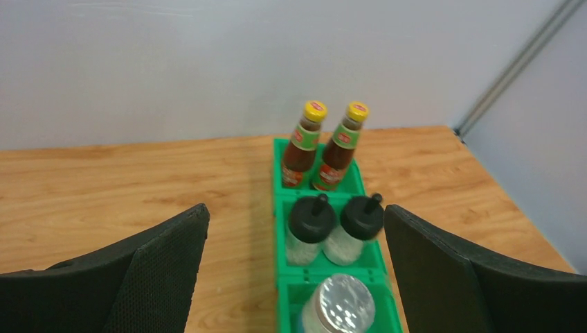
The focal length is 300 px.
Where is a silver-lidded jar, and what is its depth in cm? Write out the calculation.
Location: (339, 308)
Opposite edges: (306, 303), (374, 303)
Size in pixels = 374 - 306 = 68 px
Physical size: about 6.7 cm
Distance = focal length * physical size / size in pixels = 300 * 6.7 / 68 = 29.6 cm
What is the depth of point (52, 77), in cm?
40.9
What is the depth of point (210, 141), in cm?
58.4
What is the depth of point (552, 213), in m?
0.690
